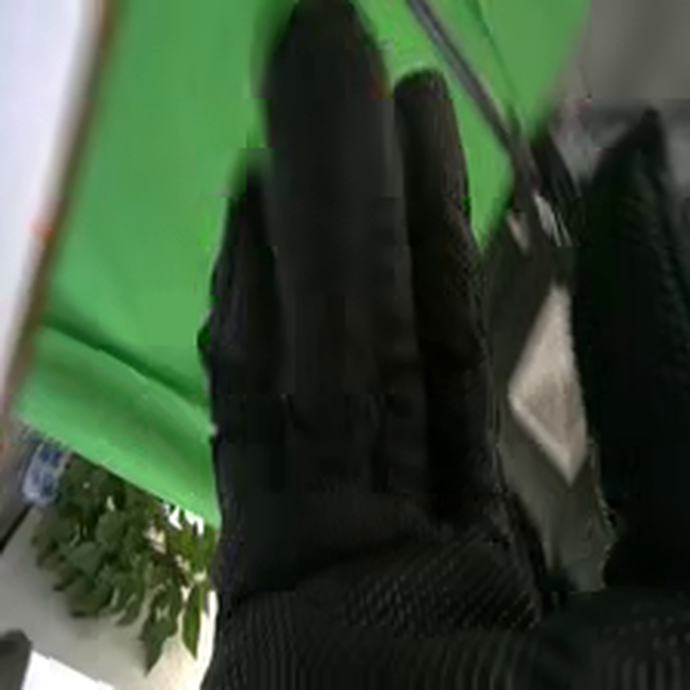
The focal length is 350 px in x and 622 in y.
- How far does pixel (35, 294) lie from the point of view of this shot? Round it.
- Around 34 centimetres.
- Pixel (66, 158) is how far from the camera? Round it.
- Around 33 centimetres.
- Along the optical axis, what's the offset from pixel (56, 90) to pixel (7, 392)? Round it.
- Around 6 centimetres.
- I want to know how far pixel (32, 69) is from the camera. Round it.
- Around 26 centimetres.
